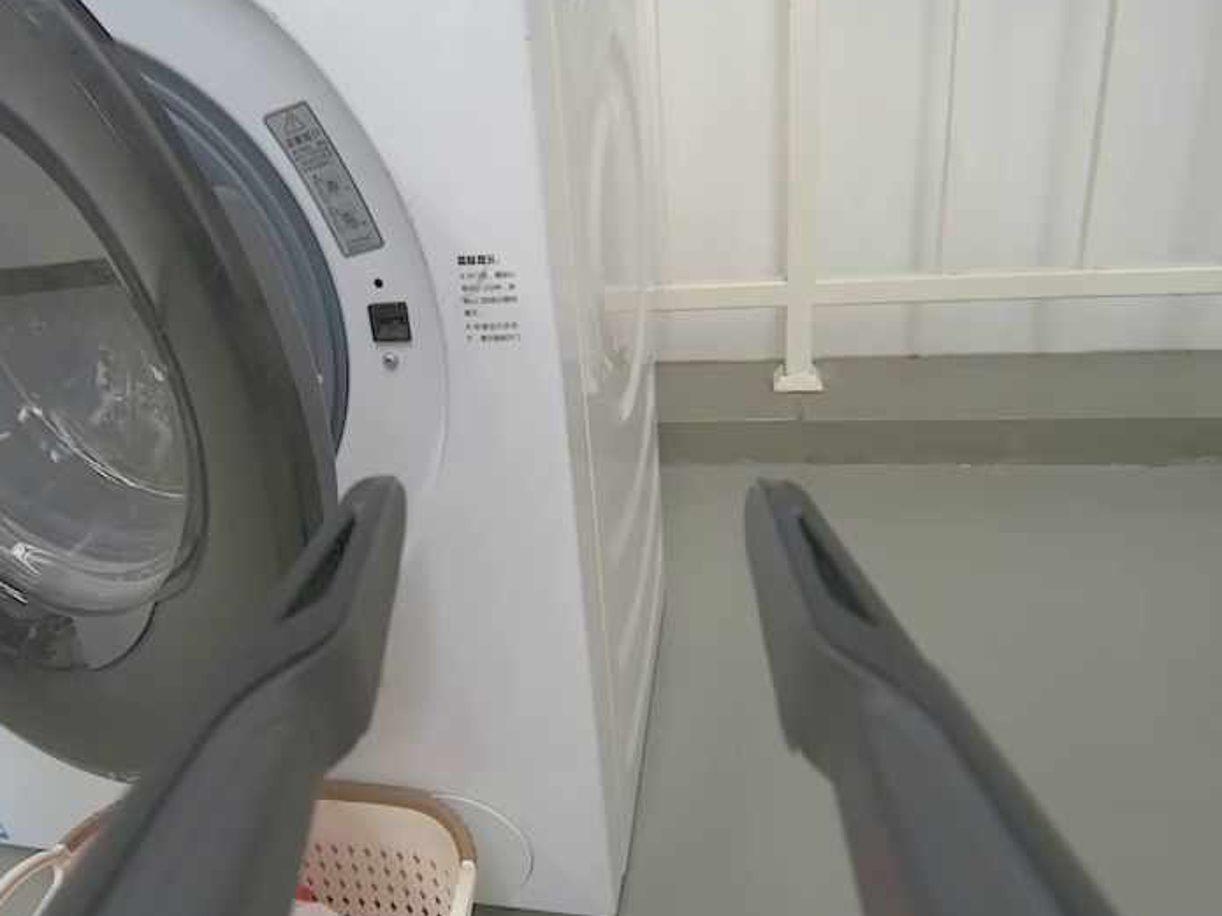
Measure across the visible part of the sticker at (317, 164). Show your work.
Real size ≈ 8.3 cm
Edges: (285, 110), (368, 251)
Size in pixels = √((368 − 285)² + (251 − 110)²) = 164 px
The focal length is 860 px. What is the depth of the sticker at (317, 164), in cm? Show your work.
Distance = focal length × real size ÷ size in pixels = 860 × 8.3 ÷ 164 = 43.5 cm
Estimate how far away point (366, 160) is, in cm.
44.1
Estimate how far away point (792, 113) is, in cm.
111.8
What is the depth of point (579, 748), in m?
0.525
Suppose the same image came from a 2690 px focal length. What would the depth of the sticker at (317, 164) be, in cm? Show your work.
Distance = focal length × real size ÷ size in pixels = 2690 × 8.3 ÷ 164 = 136.1 cm
